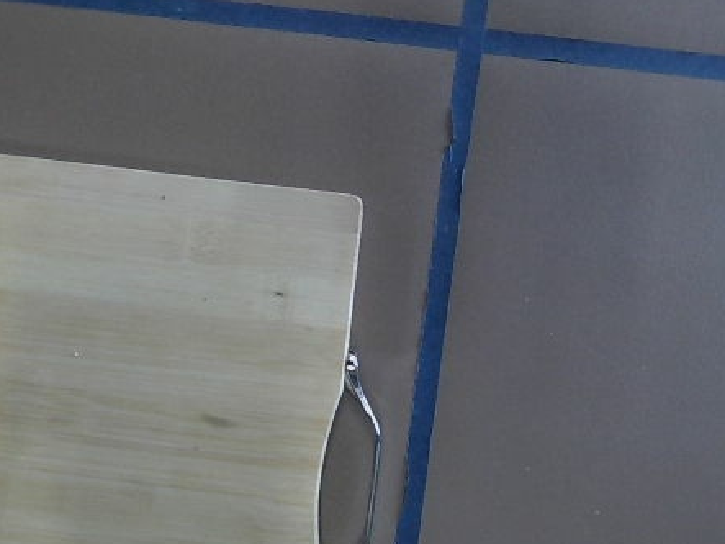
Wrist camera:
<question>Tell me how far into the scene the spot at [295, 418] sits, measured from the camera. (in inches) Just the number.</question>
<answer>12.2</answer>
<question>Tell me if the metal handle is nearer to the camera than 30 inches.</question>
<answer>yes</answer>
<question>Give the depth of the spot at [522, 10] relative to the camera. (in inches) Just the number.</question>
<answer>12.8</answer>
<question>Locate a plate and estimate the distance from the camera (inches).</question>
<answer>can't see any plate</answer>
